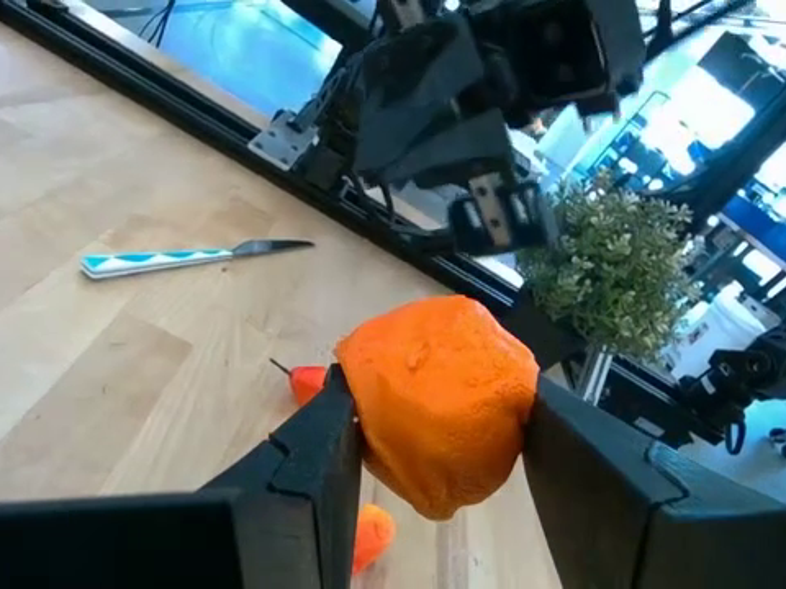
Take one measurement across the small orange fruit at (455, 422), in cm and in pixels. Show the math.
Real size ≈ 3.8 cm
Edges: (394, 309), (494, 492)
Apparent size = √((494 - 394)² + (492 - 309)²) = 209 px
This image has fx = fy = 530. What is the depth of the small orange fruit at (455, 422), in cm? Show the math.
Depth = focal length · real size / apparent size = 530 · 3.8 / 209 = 9.6 cm
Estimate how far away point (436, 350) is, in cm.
9.5
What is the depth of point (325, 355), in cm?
40.5
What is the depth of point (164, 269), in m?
0.378
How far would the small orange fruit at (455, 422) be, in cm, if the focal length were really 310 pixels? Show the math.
Depth = focal length · real size / apparent size = 310 · 3.8 / 209 = 5.6 cm
